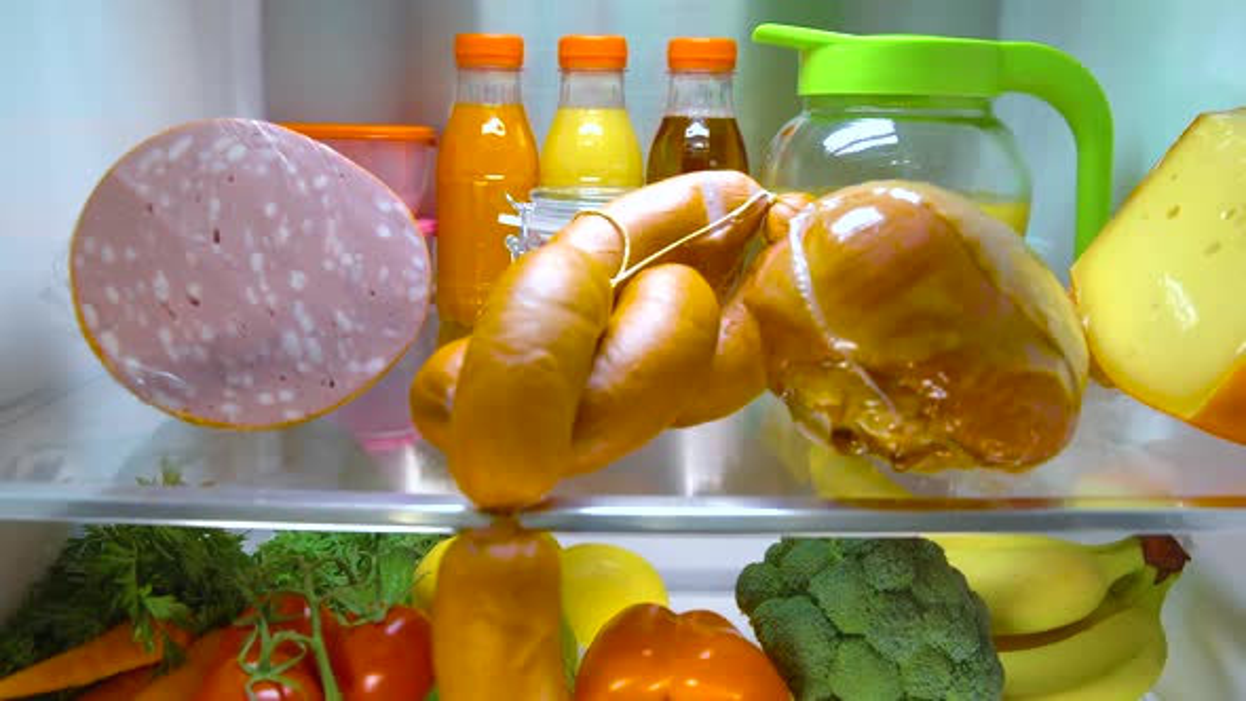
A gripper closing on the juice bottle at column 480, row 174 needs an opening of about 5.3 centimeters.
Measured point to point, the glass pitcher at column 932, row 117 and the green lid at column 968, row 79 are 4.1 centimeters apart.
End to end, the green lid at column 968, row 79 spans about 17.4 centimeters.
